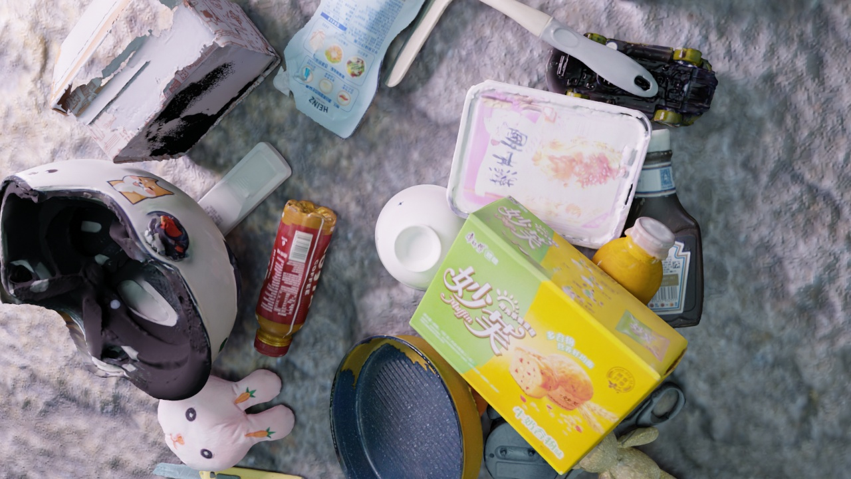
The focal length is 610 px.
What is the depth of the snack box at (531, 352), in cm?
56.1
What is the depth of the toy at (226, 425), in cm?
73.1
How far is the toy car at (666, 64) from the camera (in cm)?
58.4
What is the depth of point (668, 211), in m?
0.583
